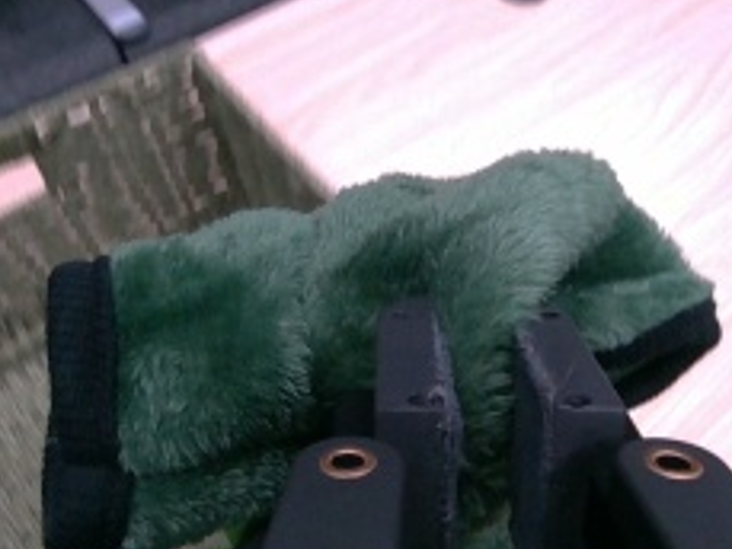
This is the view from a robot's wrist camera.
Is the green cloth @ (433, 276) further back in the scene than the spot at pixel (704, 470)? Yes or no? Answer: Yes
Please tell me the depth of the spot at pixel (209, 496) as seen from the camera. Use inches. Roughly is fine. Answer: 4 in
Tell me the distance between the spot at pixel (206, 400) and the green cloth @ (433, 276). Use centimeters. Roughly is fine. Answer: 4 cm
